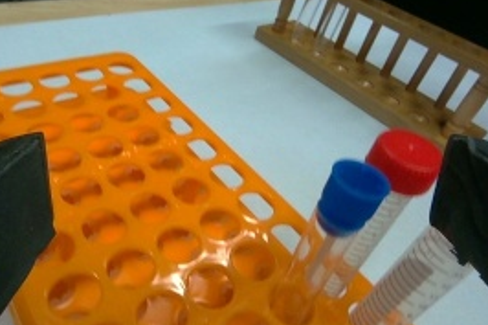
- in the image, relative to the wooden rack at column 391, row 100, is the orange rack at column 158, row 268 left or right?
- Left.
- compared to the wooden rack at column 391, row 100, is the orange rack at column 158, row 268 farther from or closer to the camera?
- Closer.
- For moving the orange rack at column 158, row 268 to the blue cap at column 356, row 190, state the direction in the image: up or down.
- Up.
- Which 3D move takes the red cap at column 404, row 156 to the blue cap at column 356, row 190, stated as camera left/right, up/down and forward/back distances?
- Left: 1.7 cm / down: 0.9 cm / back: 0.7 cm.
